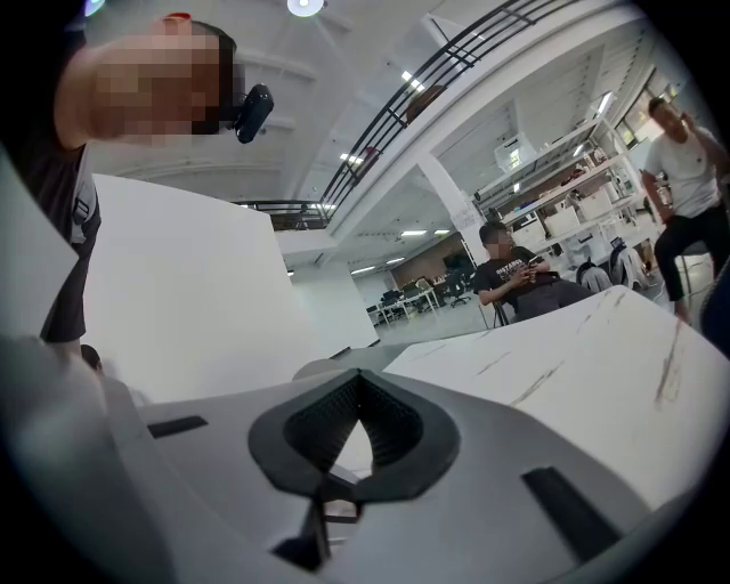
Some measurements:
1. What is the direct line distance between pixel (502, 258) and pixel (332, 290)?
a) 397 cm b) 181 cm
a
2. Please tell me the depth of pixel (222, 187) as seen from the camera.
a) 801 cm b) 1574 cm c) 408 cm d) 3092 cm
c
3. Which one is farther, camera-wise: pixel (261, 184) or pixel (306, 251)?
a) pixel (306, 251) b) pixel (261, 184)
b
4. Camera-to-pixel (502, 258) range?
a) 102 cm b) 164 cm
a
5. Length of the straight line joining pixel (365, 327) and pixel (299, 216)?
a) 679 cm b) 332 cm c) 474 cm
b
